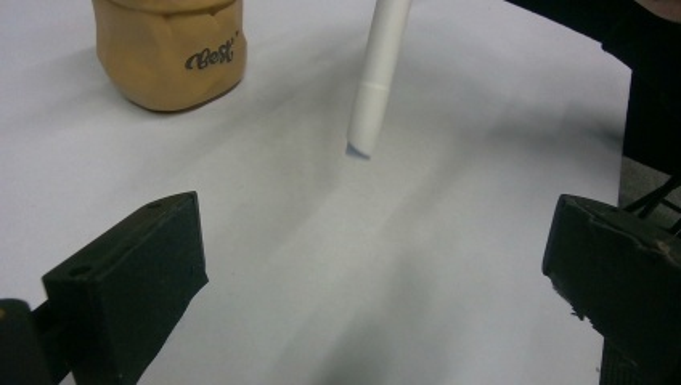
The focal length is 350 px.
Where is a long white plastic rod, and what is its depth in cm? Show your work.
Position in the image: (391, 18)
Edge pixels: (363, 73), (391, 80)
Size in pixels = √((391 - 363)² + (80 - 73)²) = 29 px
Physical size ≈ 1.1 cm
Distance from the camera = focal length · physical size / size in pixels = 350 · 1.1 / 29 = 13.3 cm
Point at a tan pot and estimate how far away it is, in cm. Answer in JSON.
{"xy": [171, 42], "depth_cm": 17.5}
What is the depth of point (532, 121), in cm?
27.7
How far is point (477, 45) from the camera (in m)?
0.344
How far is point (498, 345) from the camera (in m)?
0.156
